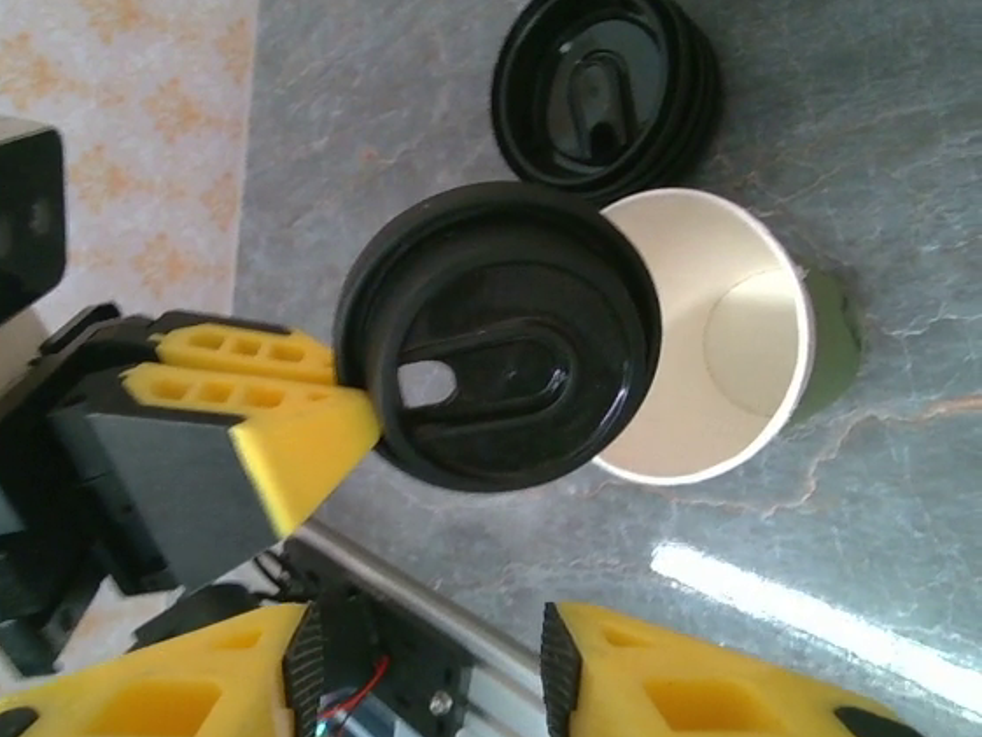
What horizontal direction, left or right, takes the lid seen at (606, 83) to the cup seen at (762, 345) in this picture? -> right
Compared to the lid seen at (606, 83), is the cup seen at (762, 345) down or up on screen? -> down
